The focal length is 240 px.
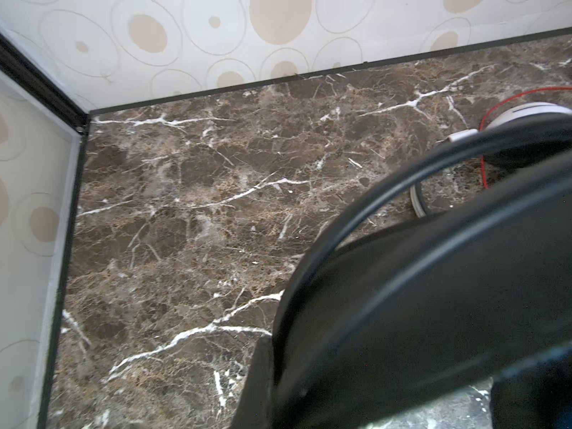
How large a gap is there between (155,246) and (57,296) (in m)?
0.19

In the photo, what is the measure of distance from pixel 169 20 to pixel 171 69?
83mm

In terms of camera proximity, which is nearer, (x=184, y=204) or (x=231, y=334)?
(x=231, y=334)

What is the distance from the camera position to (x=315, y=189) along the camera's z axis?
1.293 ft

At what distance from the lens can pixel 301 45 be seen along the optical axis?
454 millimetres

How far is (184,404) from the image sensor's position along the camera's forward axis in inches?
11.94

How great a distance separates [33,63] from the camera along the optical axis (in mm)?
392

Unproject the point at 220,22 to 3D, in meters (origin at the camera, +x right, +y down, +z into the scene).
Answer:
(-0.109, -0.297, 0.395)

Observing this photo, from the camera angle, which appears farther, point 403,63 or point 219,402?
point 403,63

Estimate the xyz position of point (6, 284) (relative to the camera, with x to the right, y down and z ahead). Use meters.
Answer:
(-0.402, 0.093, 0.334)

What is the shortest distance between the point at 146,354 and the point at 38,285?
0.23m

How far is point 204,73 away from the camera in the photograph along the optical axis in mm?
464

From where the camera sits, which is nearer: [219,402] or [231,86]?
[219,402]

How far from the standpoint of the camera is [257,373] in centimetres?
7.2

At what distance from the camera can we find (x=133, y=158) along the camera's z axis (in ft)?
1.39

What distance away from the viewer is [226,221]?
1.248 feet

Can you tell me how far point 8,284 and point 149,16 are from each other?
0.43 metres

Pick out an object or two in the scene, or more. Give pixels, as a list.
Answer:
- white headphones (530, 111)
